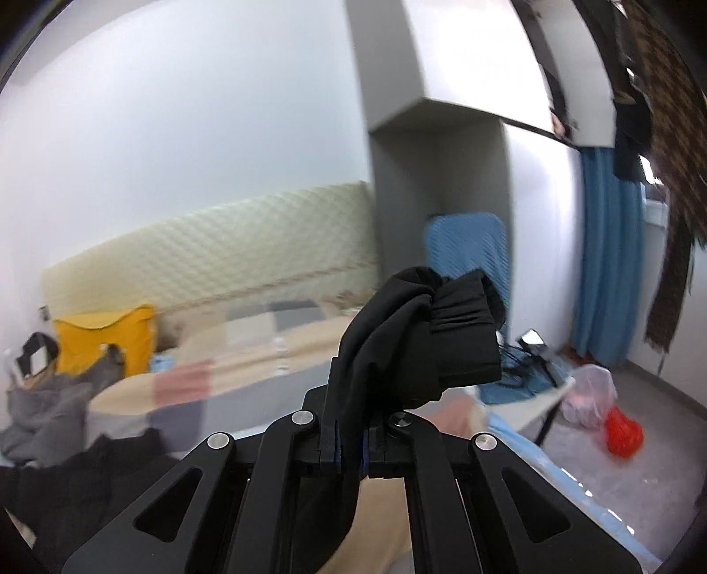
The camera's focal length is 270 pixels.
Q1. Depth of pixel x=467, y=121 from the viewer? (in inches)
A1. 32.0 in

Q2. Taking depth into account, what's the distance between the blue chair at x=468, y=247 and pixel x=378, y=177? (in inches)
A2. 20.0 in

